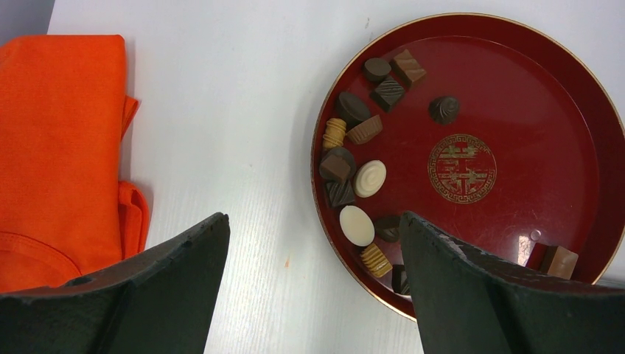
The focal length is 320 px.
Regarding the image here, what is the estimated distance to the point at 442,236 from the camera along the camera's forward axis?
108 mm

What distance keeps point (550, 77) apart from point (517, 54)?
42 millimetres

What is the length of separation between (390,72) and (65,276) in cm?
36.1

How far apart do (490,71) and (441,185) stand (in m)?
0.132

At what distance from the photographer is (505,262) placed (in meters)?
0.086

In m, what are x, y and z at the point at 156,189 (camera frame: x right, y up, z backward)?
(-0.158, -0.011, -0.312)

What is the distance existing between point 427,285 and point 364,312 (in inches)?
8.43

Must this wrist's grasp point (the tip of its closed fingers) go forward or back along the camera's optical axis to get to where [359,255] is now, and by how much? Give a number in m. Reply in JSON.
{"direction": "forward", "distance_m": 0.146}

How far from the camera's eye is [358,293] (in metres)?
0.305

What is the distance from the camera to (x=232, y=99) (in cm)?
32.3

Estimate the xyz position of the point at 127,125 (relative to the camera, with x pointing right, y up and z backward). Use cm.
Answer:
(-18.9, 5.2, -31.4)

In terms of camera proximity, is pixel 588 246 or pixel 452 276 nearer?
pixel 452 276

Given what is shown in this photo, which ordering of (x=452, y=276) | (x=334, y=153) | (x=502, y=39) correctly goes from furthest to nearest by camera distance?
(x=502, y=39) > (x=334, y=153) > (x=452, y=276)

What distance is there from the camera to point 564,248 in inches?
11.58

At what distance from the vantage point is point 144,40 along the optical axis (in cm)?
32.7

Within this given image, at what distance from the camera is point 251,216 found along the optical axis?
0.311 meters

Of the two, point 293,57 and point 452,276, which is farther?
point 293,57

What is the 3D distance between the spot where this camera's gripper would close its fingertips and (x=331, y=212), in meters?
0.152

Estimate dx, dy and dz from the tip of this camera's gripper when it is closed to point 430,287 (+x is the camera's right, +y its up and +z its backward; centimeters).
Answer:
(4.0, -1.8, 4.2)

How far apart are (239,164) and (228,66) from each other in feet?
0.337

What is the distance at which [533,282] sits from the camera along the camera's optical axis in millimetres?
69

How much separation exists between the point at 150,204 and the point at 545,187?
393 millimetres

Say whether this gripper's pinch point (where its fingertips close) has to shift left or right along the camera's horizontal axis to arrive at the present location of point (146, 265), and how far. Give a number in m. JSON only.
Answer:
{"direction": "left", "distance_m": 0.044}

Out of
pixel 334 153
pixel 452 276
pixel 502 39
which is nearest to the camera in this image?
pixel 452 276

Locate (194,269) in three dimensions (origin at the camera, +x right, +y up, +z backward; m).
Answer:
(-0.041, -0.030, -0.104)

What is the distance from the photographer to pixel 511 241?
310mm
